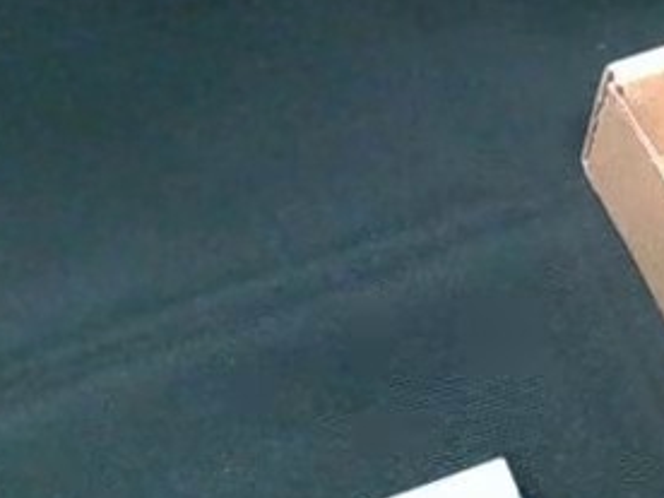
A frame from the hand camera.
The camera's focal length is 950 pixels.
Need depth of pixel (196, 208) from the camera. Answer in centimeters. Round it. It's about 25 cm away.
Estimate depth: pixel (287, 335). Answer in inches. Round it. About 9 in from the camera.
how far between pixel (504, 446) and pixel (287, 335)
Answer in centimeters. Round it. About 6 cm.
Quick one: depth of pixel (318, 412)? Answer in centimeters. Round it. Approximately 22 cm.
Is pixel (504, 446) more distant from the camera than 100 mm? yes
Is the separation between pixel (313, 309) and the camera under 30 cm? yes
